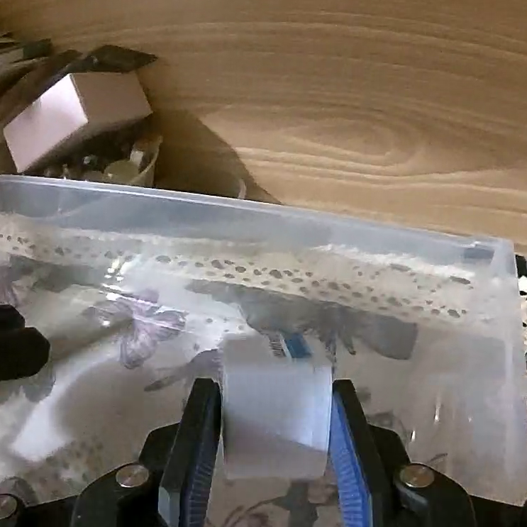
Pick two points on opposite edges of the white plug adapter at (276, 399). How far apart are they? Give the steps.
Actual span ≈ 4.1 cm
Edge pixels: (276, 333), (276, 476)
Span in the image = 476 − 333 = 143 px
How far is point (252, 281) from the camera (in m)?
0.237
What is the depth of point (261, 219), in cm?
17.6
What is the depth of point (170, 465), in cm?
8.0
